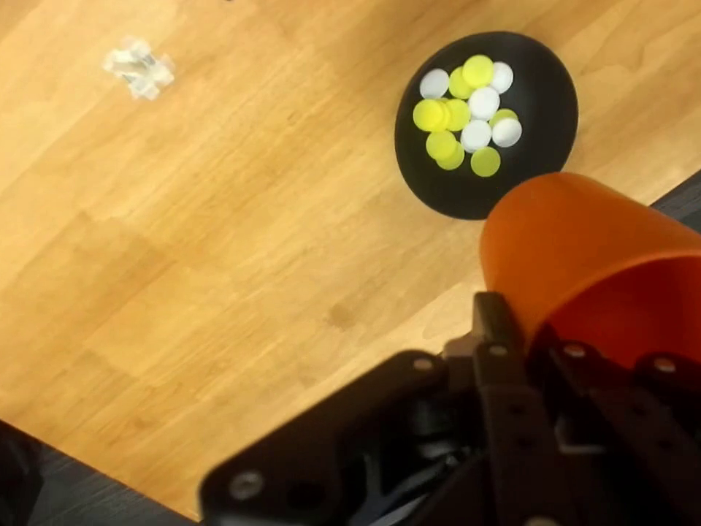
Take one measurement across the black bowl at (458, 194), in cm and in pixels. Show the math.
Physical size: about 16.8 cm
Opposite edges: (401, 172), (565, 68)
Size in pixels = sqrt((565 - 401)^2 + (172 - 68)^2) = 194 px
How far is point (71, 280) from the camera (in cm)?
55.0
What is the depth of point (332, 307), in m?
0.623
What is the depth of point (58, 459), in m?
1.604
